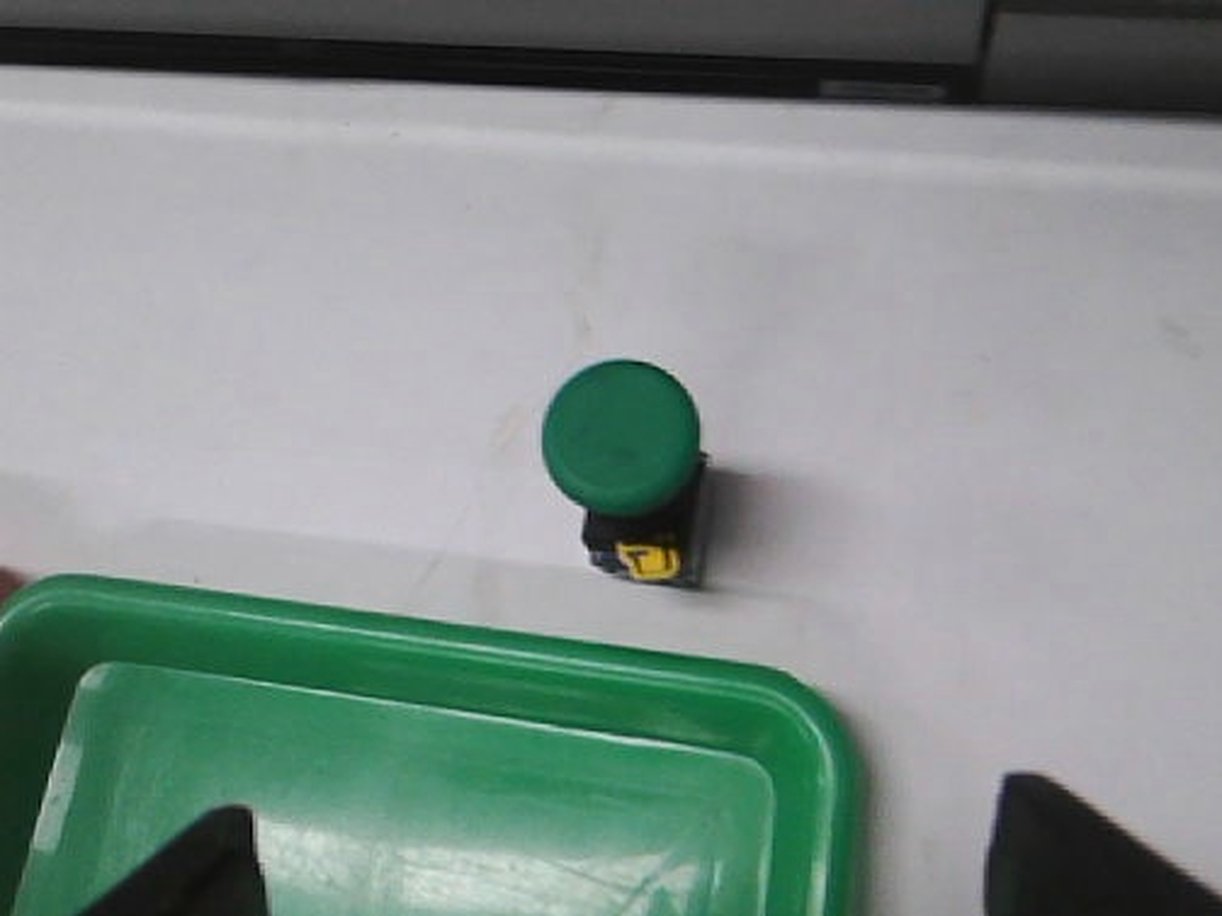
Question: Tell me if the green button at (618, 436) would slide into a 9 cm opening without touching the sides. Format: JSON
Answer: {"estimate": true}

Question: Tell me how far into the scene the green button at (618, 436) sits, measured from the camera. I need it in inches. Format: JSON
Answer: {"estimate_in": 11.0}

